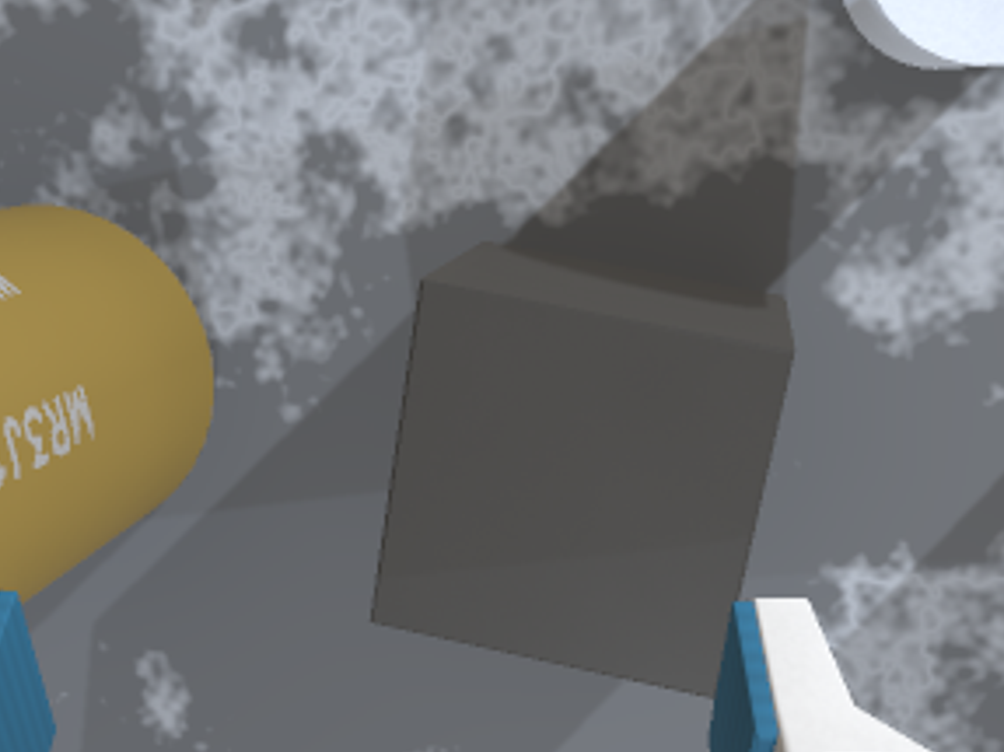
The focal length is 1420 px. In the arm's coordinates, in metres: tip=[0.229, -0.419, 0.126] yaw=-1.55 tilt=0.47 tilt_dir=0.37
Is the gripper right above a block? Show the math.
Block: pixel (582, 463)
Spot straight below the gripper: (504, 466)
Gap right in the picture ≈ 0.012 m
Gap up in the picture ≈ 0.002 m
Picture right, in the arm's axes = (cos(yaw), sin(yaw)) = (cos(-1.55), sin(-1.55)) = (0.021, -1.000)
Picture up, in the arm's axes = (-sin(yaw), cos(yaw)) = (1.000, 0.021)
Move = gap right · picture right + gap up · picture up = 0.012 · (0.021, -1.000) + 0.002 · (1.000, 0.021) = (0.002, -0.012) m
New position = tip + move = (0.229, -0.419) + (0.002, -0.012) = (0.231, -0.431) m
Length of the move = √(0.002² + (-0.012)²) = 0.012 m
Lined up (within 0.02 m)? 0.012 < 0.02, so yes
